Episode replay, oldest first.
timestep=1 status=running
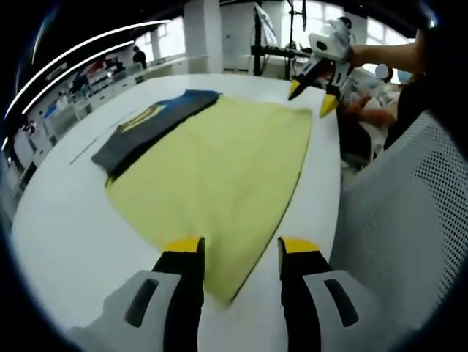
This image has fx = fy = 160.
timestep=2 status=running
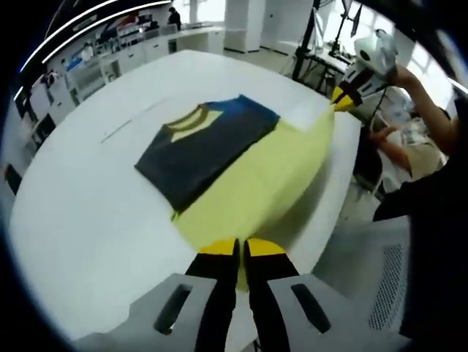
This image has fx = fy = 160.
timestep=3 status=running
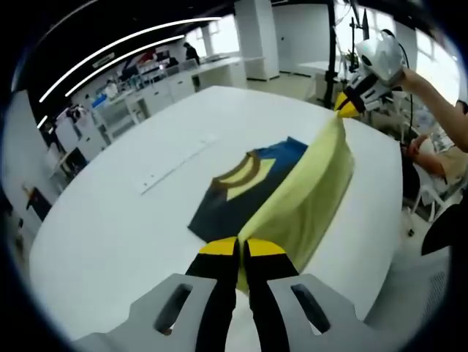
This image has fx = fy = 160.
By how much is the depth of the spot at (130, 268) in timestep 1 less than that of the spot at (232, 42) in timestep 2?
2.870 metres
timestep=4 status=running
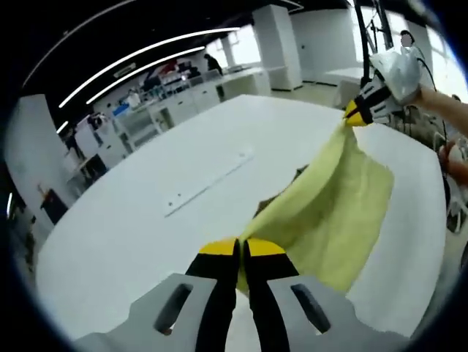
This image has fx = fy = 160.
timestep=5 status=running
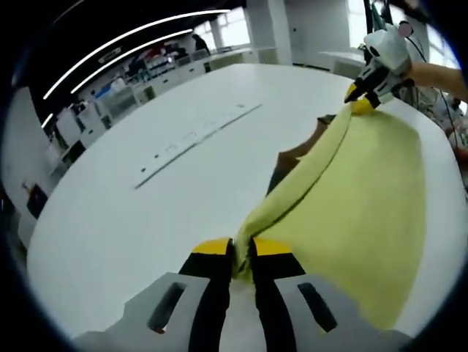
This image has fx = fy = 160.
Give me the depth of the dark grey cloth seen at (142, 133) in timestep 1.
0.265 metres
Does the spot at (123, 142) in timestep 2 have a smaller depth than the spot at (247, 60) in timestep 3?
Yes
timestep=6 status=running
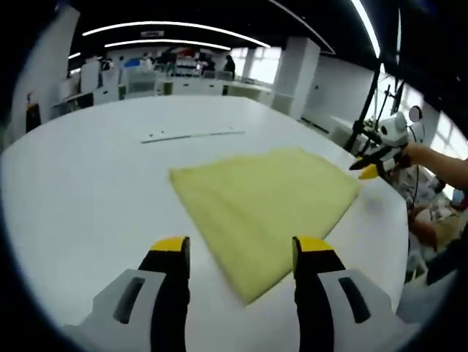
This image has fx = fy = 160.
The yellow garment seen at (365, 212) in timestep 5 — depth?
0.114 metres
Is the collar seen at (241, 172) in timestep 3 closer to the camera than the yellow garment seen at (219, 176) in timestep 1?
No
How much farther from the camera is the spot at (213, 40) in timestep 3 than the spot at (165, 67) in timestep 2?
3.436 metres
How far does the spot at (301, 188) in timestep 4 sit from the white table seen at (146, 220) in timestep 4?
0.355 metres
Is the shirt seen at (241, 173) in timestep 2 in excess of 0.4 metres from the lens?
No
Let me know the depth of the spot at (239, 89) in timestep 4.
2.861 metres
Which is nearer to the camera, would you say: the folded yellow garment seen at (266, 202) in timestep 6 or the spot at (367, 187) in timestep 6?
The folded yellow garment seen at (266, 202) in timestep 6
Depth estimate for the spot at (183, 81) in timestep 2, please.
0.501 metres
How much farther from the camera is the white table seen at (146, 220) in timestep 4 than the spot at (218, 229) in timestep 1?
0.178 metres
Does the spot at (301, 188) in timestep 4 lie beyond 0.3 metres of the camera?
No
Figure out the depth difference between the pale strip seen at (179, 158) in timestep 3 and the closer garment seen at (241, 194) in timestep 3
0.130 metres
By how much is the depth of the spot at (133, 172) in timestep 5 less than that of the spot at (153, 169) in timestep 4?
0.263 metres
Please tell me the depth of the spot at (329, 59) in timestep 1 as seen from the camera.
0.212 metres
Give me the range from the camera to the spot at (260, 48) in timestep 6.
4.510 metres
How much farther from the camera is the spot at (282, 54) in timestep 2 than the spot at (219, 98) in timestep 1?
3.142 metres
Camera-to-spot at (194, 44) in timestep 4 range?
4.494 metres
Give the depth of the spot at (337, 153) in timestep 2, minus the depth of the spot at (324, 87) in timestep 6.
-3.430 metres
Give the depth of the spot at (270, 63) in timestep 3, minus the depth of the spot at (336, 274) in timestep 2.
3.264 metres
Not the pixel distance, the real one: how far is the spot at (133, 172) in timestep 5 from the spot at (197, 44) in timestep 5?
4.540 metres
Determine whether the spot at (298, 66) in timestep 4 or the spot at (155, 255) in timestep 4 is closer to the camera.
The spot at (155, 255) in timestep 4
